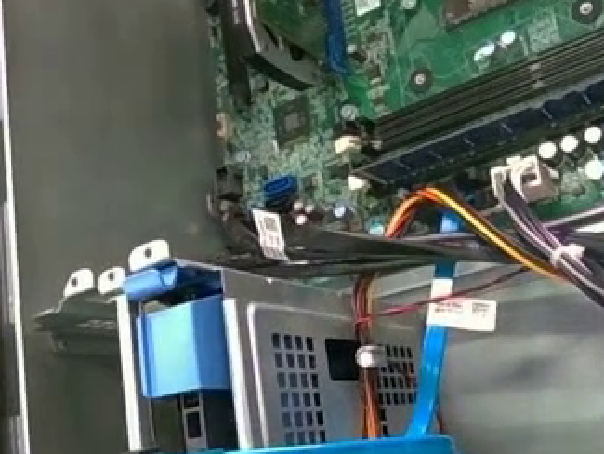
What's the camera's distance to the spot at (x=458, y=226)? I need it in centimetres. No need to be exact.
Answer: 29
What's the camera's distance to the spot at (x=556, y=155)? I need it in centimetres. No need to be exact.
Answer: 30
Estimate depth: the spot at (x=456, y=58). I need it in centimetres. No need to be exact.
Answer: 34
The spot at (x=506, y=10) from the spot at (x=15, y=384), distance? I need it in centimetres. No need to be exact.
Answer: 25
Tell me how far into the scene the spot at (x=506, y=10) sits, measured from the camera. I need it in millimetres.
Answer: 332
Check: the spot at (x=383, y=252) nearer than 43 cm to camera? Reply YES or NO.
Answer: YES
